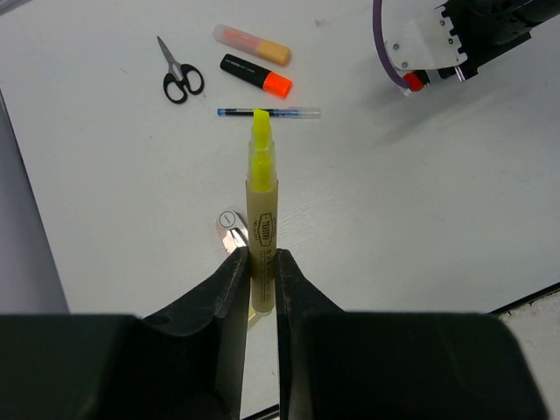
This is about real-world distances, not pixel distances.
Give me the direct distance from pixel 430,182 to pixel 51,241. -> 52.5 cm.
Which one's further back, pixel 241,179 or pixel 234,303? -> Pixel 241,179.
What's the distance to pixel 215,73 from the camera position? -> 48.6 cm.
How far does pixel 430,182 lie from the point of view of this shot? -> 43.0 cm.
